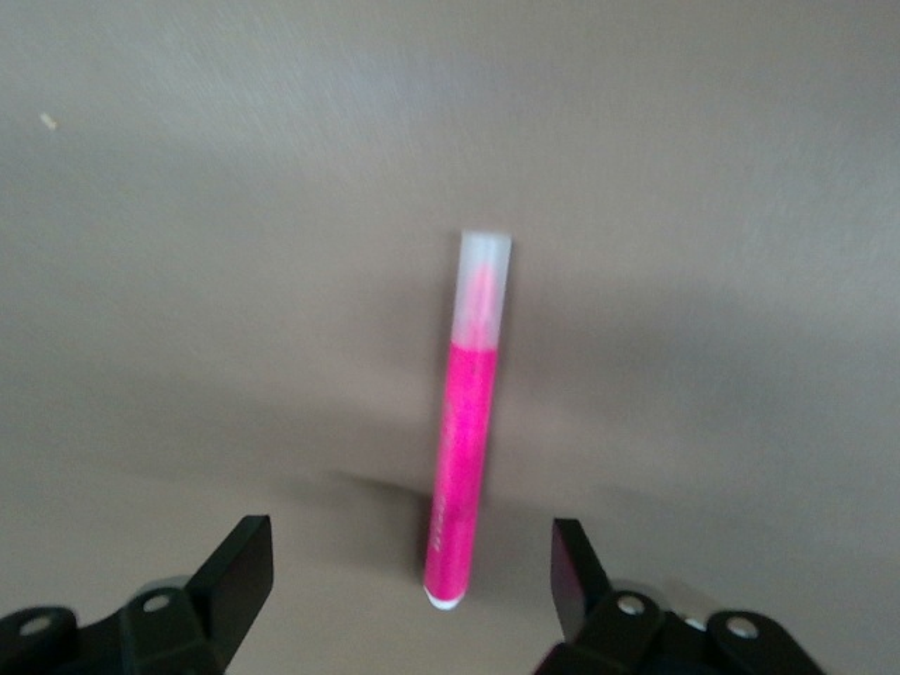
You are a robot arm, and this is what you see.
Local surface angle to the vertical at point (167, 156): 90°
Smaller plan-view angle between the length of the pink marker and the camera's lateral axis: 84°
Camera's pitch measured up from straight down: 14°
